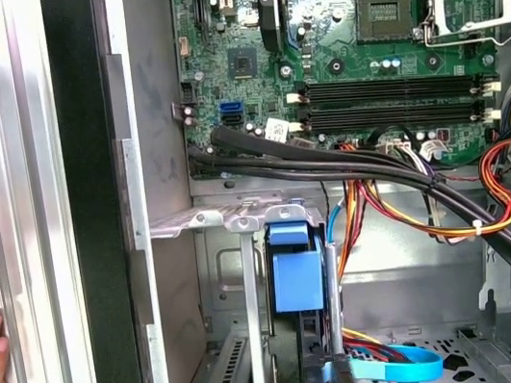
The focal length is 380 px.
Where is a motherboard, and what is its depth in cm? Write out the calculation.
Pixel: (305, 65)
Edge pixels: (179, 74), (495, 74)
Apparent span = 495 - 179 = 316 px
True span ~ 24.0 cm
Depth = focal length * true span / apparent span = 380 * 24.0 / 316 = 28.9 cm
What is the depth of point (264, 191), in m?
0.31
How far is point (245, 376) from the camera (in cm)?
25.6
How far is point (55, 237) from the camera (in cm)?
32.0
